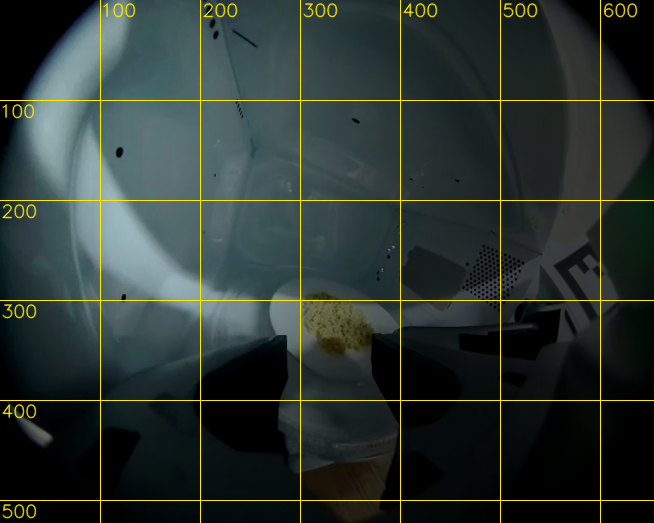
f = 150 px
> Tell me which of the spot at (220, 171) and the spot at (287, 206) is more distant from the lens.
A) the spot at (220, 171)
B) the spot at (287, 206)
B
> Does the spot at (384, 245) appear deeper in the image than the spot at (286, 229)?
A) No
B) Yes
B
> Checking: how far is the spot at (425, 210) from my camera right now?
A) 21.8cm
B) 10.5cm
A
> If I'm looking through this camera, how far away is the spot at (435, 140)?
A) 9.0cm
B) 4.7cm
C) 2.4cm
A
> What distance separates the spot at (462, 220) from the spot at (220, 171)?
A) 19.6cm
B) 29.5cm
B
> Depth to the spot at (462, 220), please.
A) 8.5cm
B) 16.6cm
B
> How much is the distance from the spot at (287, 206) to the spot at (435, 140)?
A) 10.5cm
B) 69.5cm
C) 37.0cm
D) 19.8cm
D
